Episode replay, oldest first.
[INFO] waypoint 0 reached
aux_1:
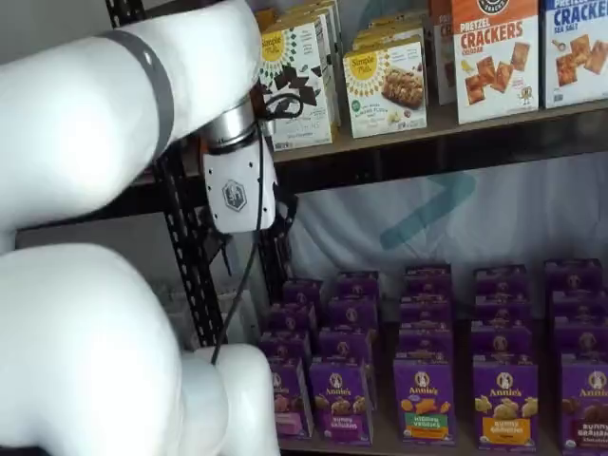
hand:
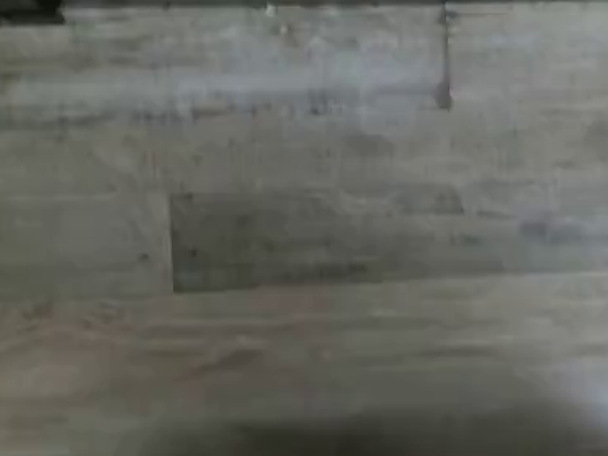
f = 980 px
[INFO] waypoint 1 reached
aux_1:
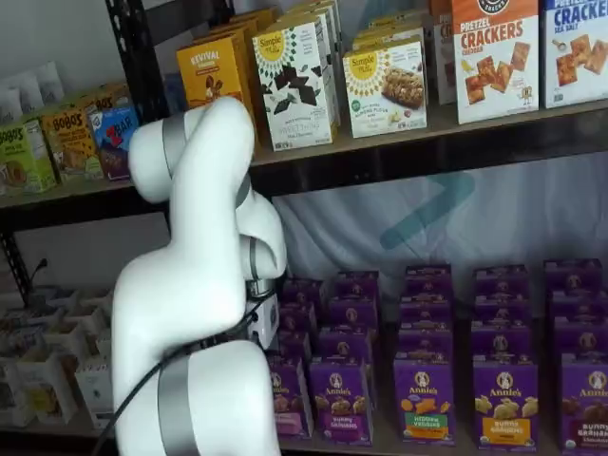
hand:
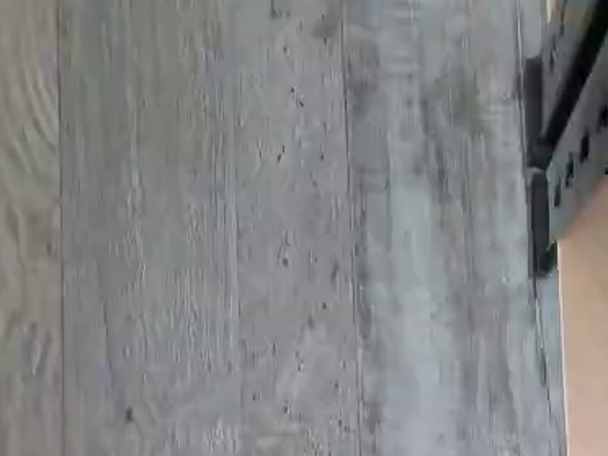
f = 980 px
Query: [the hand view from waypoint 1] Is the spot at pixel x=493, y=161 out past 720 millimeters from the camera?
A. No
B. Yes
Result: A. No
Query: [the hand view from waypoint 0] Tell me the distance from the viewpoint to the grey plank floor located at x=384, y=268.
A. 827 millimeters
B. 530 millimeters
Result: A. 827 millimeters
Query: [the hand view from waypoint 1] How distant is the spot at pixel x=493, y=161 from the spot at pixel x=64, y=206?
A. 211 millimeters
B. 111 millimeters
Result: A. 211 millimeters
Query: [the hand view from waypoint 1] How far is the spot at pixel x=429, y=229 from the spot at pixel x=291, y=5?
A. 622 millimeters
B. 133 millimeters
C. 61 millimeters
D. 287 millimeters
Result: B. 133 millimeters
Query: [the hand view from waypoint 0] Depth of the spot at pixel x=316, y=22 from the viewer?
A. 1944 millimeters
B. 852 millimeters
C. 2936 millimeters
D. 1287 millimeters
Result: B. 852 millimeters
